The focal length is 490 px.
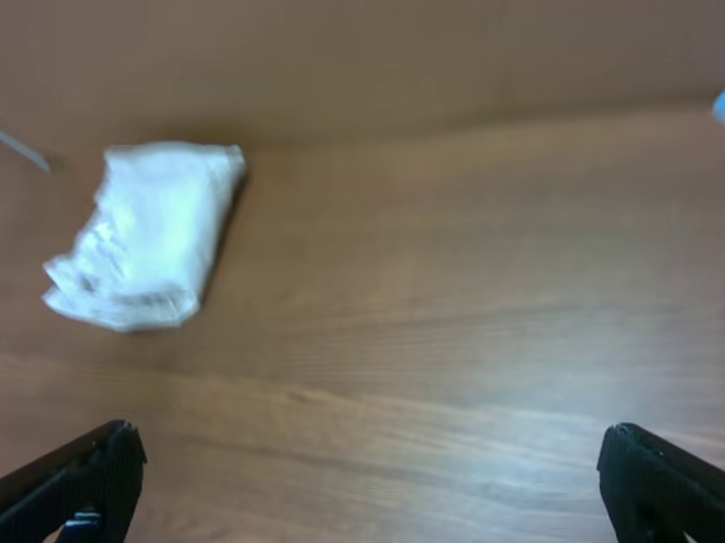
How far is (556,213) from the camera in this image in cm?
56.6

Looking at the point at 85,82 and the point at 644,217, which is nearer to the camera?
the point at 644,217

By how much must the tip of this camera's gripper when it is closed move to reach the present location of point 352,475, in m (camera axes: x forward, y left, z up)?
(0.429, 0.012, -0.185)

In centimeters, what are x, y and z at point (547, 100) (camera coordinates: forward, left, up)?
(61.2, -23.4, 21.6)

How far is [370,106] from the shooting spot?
666 millimetres

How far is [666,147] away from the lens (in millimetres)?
552

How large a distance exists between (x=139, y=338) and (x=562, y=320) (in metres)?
0.57

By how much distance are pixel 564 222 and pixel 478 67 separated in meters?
0.21

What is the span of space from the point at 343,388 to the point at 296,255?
19.8cm

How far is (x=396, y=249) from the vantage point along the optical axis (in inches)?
24.44

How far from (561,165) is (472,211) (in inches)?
4.73

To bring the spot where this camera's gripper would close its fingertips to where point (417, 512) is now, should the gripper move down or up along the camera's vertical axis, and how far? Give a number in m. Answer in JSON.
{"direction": "down", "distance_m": 0.206}

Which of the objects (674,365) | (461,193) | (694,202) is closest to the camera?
(674,365)

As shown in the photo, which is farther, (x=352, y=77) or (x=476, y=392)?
(x=352, y=77)

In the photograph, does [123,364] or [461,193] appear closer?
[461,193]

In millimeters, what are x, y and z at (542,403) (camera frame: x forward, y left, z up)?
(489, -181, -133)

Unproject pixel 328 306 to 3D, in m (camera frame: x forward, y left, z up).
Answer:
(0.620, 0.043, -0.045)

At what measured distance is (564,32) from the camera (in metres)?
0.52

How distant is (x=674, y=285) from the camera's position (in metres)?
0.49

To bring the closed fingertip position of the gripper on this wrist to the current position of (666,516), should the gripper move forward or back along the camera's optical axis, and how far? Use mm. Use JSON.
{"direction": "back", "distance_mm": 19}

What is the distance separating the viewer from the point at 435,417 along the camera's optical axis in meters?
0.52

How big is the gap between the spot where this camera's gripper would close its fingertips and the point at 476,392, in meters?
0.45

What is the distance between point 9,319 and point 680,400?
3.164ft

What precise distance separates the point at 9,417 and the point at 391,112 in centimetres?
71.7

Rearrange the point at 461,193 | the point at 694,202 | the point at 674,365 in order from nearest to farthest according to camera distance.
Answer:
the point at 674,365
the point at 694,202
the point at 461,193

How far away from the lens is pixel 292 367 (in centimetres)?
60.3

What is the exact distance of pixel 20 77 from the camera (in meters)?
0.72
